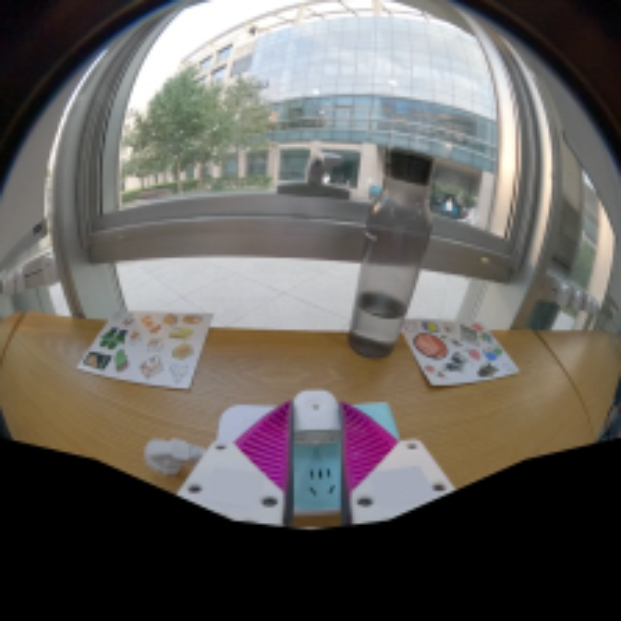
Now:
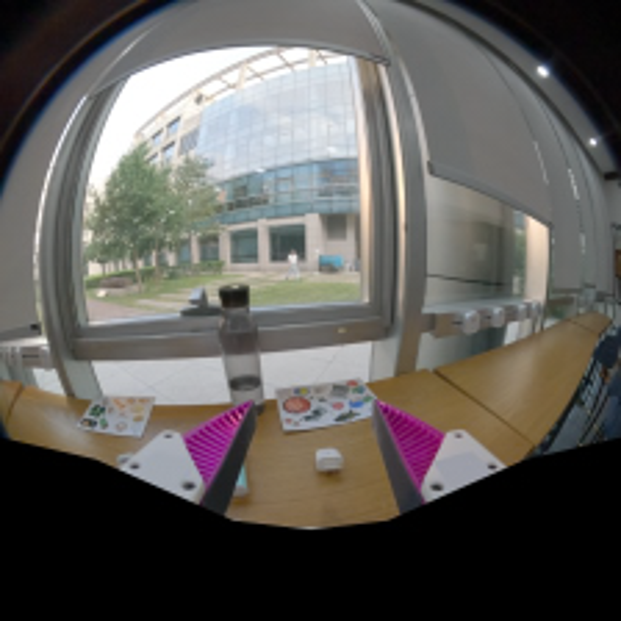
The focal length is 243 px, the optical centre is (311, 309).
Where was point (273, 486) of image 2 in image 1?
hidden
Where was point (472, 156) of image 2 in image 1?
out of view
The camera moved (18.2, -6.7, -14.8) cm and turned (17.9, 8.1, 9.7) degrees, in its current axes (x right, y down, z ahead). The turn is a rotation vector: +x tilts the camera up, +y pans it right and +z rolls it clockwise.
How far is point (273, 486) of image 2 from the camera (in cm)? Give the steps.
Same point in image 1: hidden, so can't triangulate
Depth by eye ≈ 27.4 cm
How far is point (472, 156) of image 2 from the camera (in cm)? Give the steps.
Same point in image 1: out of view, so can't triangulate
Depth by eye ≈ 49.5 cm
